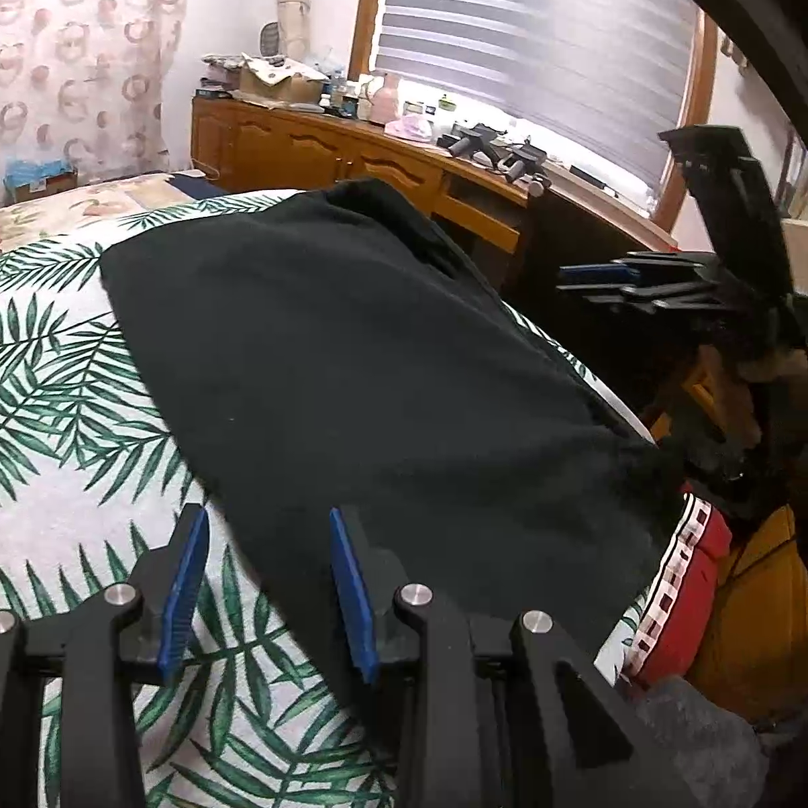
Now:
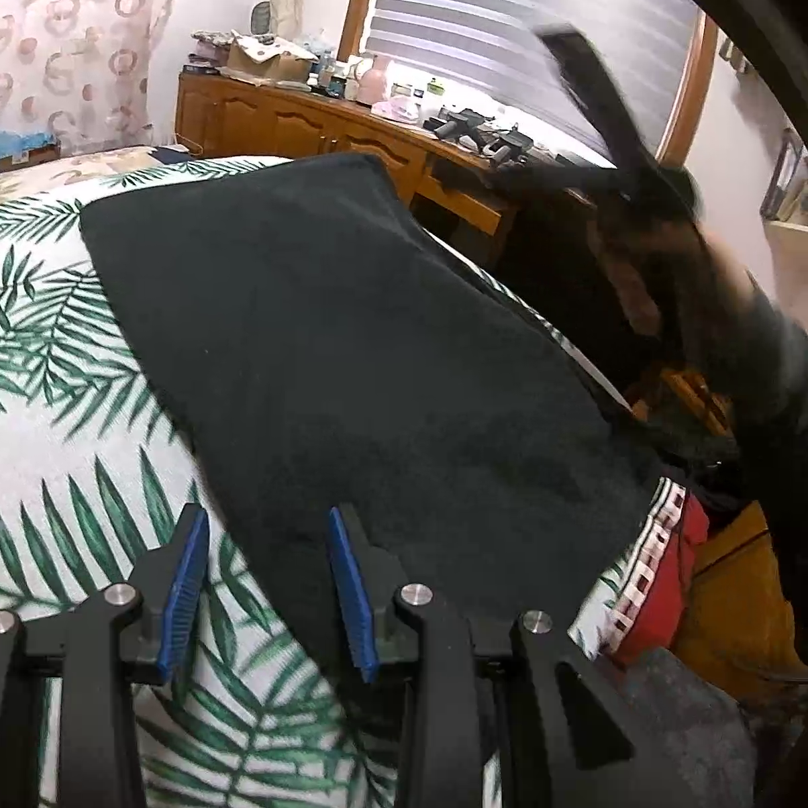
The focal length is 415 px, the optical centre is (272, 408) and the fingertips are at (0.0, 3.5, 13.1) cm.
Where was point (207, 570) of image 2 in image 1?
[242, 630]
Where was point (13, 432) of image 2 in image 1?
[47, 494]
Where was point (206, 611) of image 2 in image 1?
[242, 668]
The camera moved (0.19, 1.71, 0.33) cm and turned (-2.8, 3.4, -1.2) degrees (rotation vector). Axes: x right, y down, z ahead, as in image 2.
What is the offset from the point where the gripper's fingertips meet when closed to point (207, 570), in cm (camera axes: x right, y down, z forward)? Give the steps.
In image 1: (242, 630)
Lens distortion: too large to triangulate
Depth by eye: about 12.8 cm
Right of the camera: about -2.2 cm
Down from the camera: about 5.3 cm
Offset = (right, down, depth) - fingertips = (-2.2, 5.3, 12.8) - (0.0, 3.5, 13.1) = (-2.2, 1.8, -0.3) cm
Between the fingers? maybe
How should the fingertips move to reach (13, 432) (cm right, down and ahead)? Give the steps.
In image 1: (47, 494)
Lens distortion: too large to triangulate
Depth by eye: about 14.5 cm
Right of the camera: about -10.6 cm
Down from the camera: about 1.0 cm
Offset = (right, down, depth) - fingertips = (-10.6, 1.0, 14.5) - (0.0, 3.5, 13.1) = (-10.6, -2.5, 1.4) cm
Between the fingers? no
